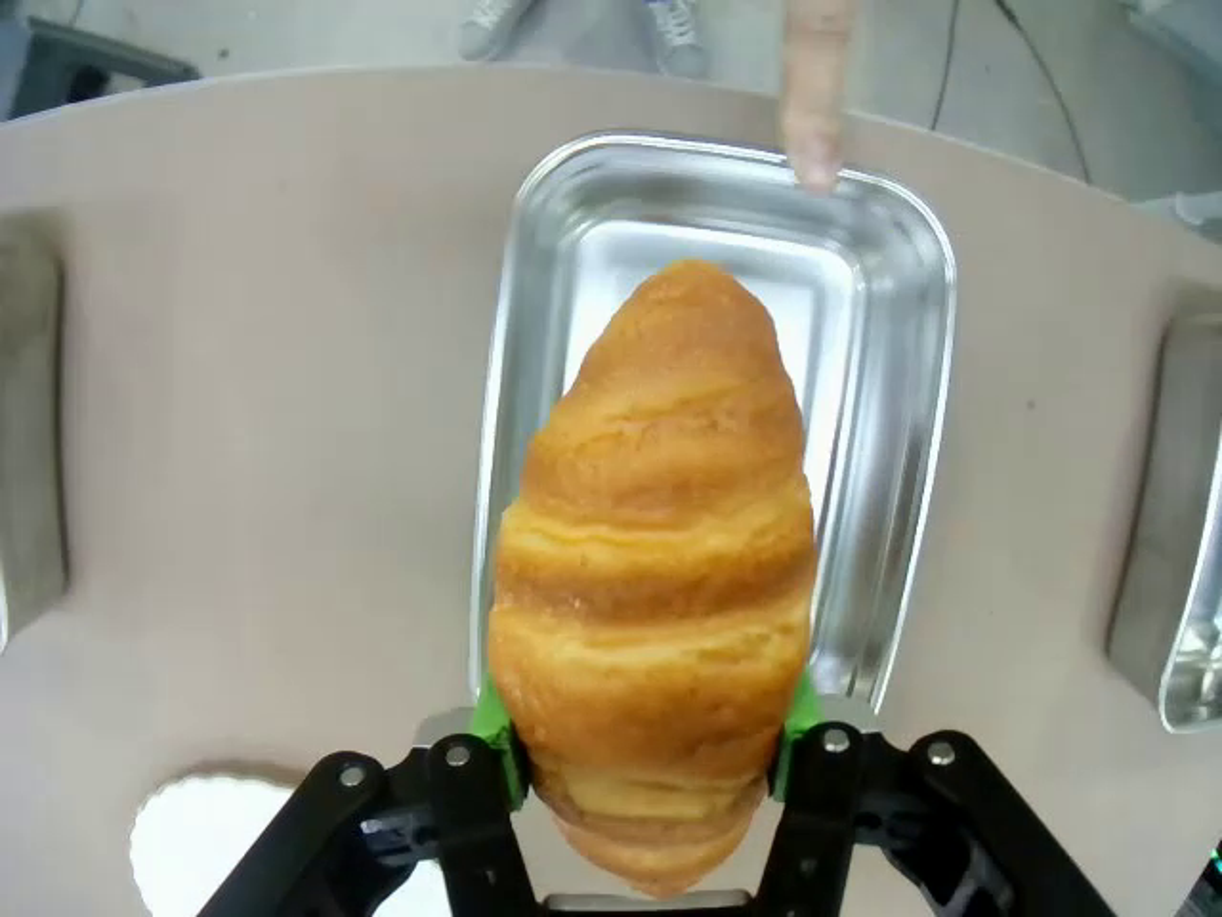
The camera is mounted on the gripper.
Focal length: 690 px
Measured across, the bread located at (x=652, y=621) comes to 0.052 m.
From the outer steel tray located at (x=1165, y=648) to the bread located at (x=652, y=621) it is 0.245 m.
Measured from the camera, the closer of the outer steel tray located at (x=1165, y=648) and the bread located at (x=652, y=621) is the bread.
